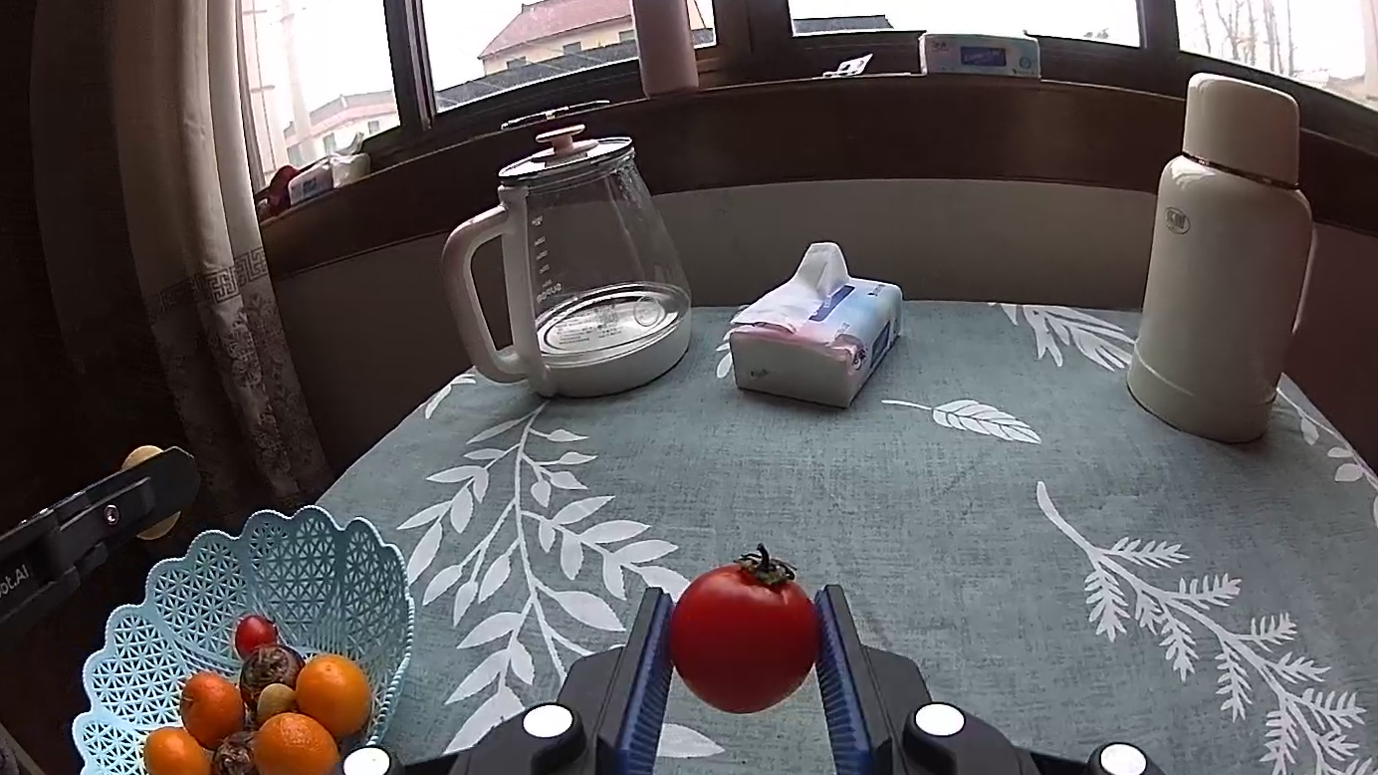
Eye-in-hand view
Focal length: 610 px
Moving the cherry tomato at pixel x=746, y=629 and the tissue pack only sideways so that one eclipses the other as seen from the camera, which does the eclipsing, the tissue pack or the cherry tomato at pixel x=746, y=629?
the cherry tomato
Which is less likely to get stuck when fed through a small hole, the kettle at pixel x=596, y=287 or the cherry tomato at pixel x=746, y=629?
the cherry tomato
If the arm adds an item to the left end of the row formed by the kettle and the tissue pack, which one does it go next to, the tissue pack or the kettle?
the kettle
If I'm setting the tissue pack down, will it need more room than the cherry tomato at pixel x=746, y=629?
yes
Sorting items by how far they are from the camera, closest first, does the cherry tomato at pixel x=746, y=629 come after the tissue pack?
no
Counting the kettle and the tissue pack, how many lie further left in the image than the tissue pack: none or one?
one
